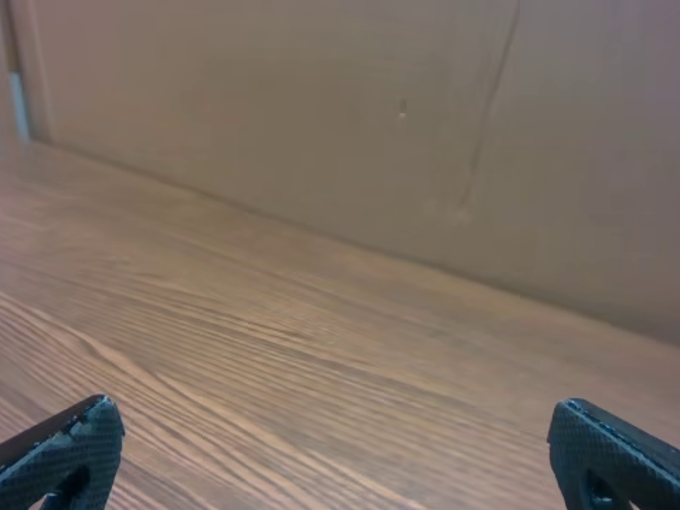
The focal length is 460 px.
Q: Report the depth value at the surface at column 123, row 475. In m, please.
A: Around 0.285 m.
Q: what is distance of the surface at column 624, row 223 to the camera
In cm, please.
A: Around 52.8 cm.
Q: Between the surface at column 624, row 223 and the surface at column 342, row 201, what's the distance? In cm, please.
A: Around 35.5 cm.
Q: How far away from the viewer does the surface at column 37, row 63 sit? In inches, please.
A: Around 33.5 in.
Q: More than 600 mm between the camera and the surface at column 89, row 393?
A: No.
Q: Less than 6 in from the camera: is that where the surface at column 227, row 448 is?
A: No.
